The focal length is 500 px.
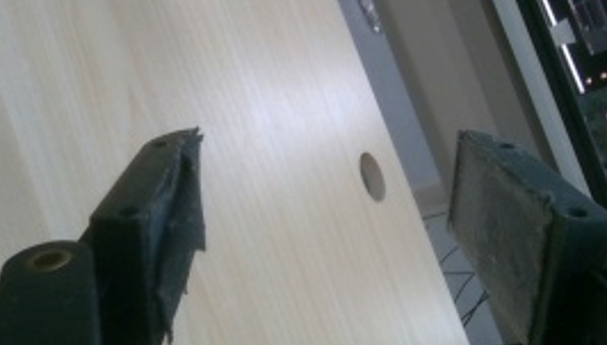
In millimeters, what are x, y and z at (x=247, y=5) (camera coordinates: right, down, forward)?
(-44, -131, 379)

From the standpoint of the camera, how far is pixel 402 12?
176.3 cm

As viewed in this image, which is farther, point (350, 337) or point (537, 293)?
point (350, 337)

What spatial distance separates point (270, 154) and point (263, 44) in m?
0.09

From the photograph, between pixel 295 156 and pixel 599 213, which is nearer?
pixel 599 213

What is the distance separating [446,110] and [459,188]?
1.77m

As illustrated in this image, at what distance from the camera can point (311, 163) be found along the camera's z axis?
397mm

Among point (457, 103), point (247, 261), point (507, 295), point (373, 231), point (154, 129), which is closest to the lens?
point (507, 295)

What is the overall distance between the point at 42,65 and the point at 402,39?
1.70 metres

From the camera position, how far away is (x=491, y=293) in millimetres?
93

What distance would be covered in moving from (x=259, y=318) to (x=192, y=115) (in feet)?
0.41

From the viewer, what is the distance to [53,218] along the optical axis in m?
0.20

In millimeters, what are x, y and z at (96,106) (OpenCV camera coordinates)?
(-102, -33, 237)

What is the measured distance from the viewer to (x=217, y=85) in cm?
32.2

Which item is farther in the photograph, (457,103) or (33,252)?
(457,103)

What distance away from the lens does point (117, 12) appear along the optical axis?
0.26m

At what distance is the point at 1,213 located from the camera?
0.614 feet

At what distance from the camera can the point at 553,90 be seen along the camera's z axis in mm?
1164

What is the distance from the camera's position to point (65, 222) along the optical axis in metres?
0.21

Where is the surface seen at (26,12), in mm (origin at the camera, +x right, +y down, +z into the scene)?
(-128, -74, 217)

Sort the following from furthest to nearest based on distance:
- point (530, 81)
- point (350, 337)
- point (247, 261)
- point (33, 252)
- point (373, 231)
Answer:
1. point (530, 81)
2. point (373, 231)
3. point (350, 337)
4. point (247, 261)
5. point (33, 252)

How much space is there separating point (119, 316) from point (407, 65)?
182.8cm

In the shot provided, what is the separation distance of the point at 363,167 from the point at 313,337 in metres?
0.19
